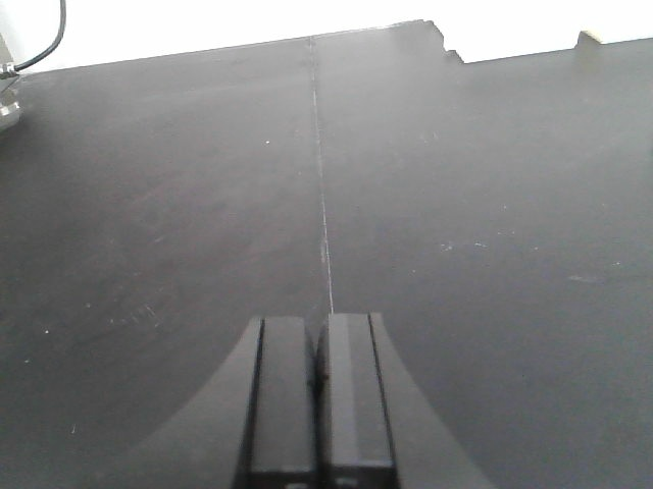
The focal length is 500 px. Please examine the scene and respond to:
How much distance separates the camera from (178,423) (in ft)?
0.252

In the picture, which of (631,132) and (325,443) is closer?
(325,443)

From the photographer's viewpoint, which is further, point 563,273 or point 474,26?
point 474,26

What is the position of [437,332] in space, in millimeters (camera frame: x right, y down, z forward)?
(66, 60, 275)

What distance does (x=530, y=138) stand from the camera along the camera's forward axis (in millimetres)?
434

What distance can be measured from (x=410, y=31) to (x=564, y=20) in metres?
0.216

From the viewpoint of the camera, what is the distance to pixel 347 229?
360 millimetres

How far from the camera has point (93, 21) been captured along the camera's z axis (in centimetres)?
75.5

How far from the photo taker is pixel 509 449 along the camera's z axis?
8.64 inches

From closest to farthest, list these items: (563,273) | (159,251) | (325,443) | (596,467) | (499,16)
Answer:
1. (325,443)
2. (596,467)
3. (563,273)
4. (159,251)
5. (499,16)

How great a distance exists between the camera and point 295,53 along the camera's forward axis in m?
0.704

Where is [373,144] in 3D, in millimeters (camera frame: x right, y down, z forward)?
(53, -73, 460)

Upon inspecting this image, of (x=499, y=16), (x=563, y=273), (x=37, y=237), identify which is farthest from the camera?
(x=499, y=16)

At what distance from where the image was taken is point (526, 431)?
0.226 m

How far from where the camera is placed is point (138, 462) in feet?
0.220

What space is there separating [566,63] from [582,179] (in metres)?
0.242

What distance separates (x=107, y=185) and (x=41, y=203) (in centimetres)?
5.7

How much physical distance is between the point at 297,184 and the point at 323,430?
34.5 centimetres

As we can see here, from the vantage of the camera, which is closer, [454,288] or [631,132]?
[454,288]

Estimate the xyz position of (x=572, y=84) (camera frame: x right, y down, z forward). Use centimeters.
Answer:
(25.9, -14.1, 51.2)

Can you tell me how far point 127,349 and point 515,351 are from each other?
0.704 ft

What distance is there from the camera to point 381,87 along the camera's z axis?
56.9 cm

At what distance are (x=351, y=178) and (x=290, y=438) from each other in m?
0.347
